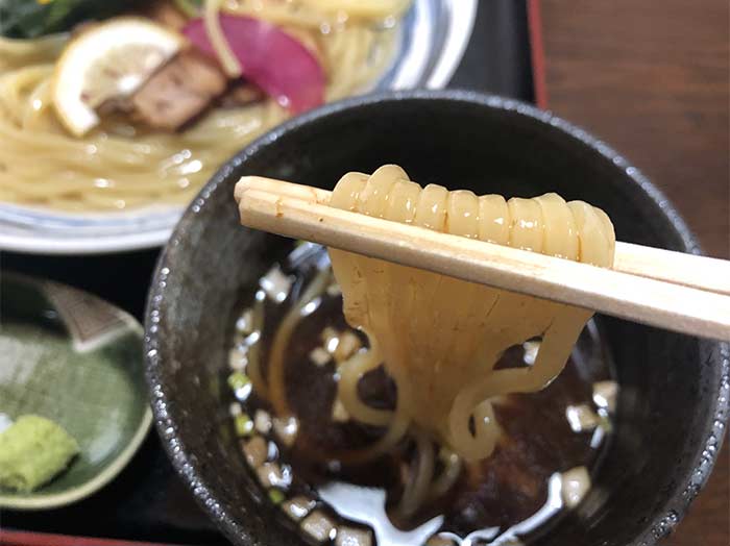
What's the camera depth reading for the pork slice @ column 179, row 91?
A: 47.6 inches
B: 14.7 inches
C: 8.2 inches
D: 26.5 inches
B
How far back from the lens is the lemon slice @ column 107, row 67?
A: 14.9 inches
B: 9.3 inches
A
